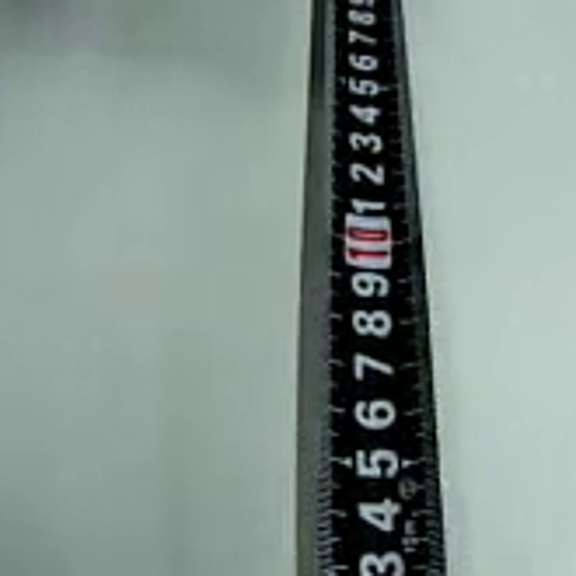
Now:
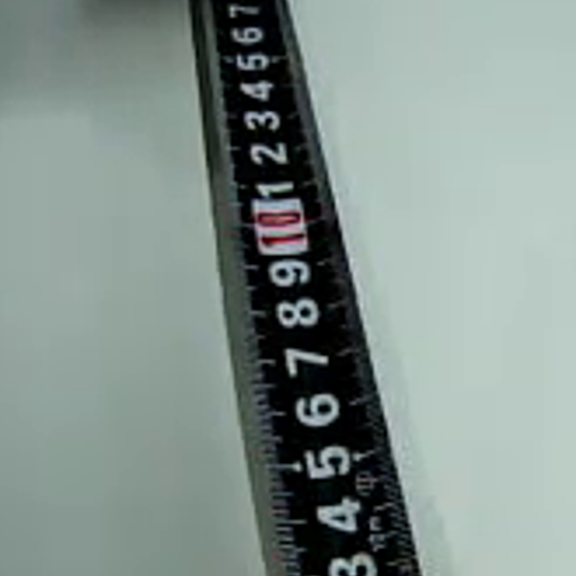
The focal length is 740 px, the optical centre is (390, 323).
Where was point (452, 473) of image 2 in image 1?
[486, 357]
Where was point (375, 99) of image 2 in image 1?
[465, 66]
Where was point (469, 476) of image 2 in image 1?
[501, 363]
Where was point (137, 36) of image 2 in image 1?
out of view
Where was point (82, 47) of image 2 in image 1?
out of view
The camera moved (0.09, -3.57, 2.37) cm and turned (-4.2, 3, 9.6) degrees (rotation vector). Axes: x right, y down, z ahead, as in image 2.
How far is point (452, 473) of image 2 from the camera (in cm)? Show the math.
Match in image 1: (486, 357)
Lens distortion: small
With the camera's turn undone = (486, 357) rotated by (4.2, -3, -9.6) degrees = (447, 290)
Parallax in y = 290 - 473 = -183 px
Pixels from centre = 290 - 323 = -33 px
Depth = (focal length × move down - pixels from centre × move ahead) / parallax = (740 × (-3.57) - (-33) × 2.37) / (-183) = (-2641.8 - (-78.21)) / (-183) = -2563.59 / (-183) = 14.0 cm
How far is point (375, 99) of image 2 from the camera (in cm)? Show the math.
Match in image 1: (465, 66)
Lens distortion: too large to triangulate
Estimated depth ≈ 17.2 cm
